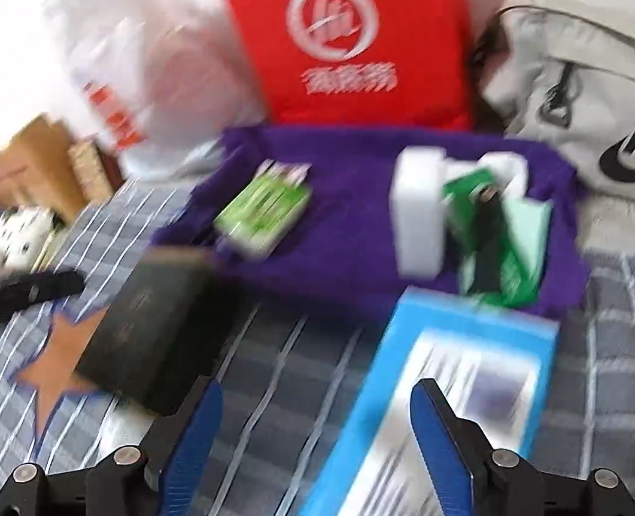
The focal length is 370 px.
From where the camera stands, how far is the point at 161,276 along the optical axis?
0.832 feet

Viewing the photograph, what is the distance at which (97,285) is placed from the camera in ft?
1.219

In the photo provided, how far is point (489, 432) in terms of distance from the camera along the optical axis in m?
0.134

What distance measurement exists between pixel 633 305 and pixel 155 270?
0.360m

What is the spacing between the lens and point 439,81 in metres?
0.304

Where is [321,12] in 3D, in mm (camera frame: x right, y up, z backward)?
(3, 232, -291)

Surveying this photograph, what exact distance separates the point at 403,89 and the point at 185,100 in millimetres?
237

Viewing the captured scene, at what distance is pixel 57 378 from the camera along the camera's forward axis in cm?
29.3

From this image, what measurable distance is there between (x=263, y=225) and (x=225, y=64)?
0.814 feet

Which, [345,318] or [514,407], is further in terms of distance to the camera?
[345,318]

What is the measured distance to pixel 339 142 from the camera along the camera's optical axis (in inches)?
15.03

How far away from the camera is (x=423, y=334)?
176mm

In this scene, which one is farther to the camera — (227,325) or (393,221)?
(393,221)

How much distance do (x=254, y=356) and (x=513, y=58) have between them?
0.346m

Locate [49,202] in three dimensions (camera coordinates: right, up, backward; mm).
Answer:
(-864, 201, -956)

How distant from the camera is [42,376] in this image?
0.299 m

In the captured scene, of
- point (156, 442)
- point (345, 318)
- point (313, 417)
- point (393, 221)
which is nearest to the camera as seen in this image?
point (156, 442)

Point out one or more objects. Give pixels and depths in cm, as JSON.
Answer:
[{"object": "blurred blue pack", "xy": [389, 480], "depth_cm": 13.3}]
